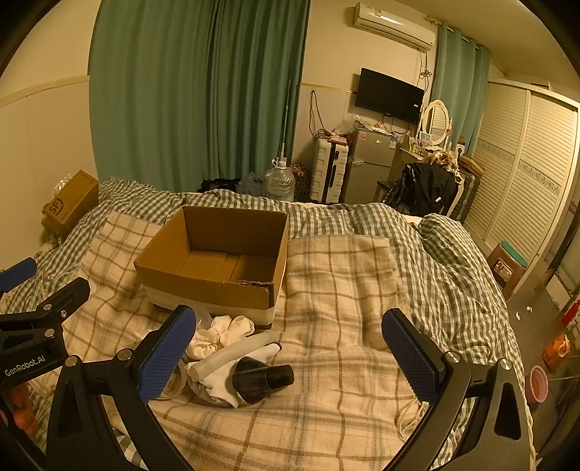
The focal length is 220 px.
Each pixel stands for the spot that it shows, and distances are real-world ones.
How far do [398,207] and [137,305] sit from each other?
60.12 inches

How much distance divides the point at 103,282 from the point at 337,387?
1.599 ft

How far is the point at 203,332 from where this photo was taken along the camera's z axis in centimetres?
24.4

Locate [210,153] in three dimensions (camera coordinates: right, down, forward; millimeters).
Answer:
(-850, -969, 2161)

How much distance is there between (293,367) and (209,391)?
117mm

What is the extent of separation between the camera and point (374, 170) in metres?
1.902

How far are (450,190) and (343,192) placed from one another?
107.1 cm

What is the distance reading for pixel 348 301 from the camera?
1.237 ft

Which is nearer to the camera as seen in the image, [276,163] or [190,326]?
[190,326]

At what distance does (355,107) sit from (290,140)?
2.540 ft

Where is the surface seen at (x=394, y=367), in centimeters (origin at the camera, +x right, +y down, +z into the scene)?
(15.1, 17.9, 26.1)

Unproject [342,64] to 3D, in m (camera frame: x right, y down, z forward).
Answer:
(0.521, -1.771, 1.643)

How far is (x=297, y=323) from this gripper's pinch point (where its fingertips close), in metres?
0.238

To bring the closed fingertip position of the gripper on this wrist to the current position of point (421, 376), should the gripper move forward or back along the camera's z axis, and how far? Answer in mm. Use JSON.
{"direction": "back", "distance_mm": 68}

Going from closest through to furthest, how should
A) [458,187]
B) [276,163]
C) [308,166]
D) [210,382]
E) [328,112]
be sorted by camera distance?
[210,382]
[458,187]
[276,163]
[328,112]
[308,166]

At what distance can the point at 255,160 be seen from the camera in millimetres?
2277

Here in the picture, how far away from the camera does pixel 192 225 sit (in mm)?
438

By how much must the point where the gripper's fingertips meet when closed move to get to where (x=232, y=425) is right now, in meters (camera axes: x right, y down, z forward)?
(-0.059, 0.149, 0.036)

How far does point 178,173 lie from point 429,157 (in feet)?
6.295

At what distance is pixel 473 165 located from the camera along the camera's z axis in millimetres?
1753

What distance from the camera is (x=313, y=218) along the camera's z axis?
0.564 m

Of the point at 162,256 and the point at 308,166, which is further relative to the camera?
the point at 308,166

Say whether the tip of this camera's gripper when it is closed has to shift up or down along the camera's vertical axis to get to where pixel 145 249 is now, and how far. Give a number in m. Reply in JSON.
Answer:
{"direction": "up", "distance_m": 0.027}

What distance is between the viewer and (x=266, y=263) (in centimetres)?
45.8

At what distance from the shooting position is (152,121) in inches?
42.11

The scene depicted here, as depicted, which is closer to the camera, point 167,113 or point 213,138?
point 167,113

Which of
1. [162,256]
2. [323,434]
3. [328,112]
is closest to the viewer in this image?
[323,434]
